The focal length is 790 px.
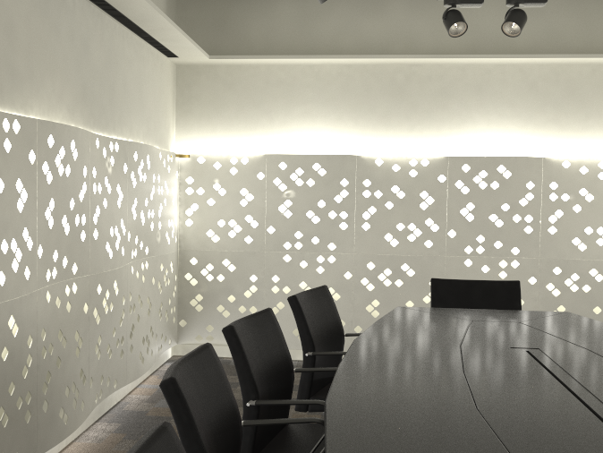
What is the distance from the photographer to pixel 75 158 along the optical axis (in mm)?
3354

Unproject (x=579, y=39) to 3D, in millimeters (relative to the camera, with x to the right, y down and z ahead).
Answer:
(1803, -1212, 5264)

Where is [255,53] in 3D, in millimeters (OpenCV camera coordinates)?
(-316, -1179, 5423)

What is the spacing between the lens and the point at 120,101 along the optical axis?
4206 millimetres

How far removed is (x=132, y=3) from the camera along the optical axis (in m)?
3.70

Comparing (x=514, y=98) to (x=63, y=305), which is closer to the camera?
(x=63, y=305)

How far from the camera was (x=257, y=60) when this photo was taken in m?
5.25

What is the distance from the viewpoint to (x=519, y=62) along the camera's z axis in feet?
17.1

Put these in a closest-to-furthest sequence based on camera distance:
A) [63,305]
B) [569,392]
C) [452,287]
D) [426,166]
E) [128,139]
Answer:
[569,392] < [63,305] < [452,287] < [128,139] < [426,166]

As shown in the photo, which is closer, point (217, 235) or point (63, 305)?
point (63, 305)

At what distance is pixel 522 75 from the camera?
5298 millimetres

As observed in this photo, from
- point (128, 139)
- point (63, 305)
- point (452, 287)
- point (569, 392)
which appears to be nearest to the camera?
point (569, 392)

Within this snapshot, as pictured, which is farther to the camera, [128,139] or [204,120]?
[204,120]

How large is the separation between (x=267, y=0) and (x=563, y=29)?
1958mm

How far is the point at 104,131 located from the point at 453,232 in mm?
2511

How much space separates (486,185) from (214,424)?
3851mm

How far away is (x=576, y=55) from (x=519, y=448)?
13.2 feet

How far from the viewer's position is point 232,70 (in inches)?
214

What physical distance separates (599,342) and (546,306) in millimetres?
2547

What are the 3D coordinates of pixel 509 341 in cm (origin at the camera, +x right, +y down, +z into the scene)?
(70, 39, 270)

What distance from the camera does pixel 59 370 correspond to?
10.6 feet

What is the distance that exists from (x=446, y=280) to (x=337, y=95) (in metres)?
2.02

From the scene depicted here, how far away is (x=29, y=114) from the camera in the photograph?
3.05m
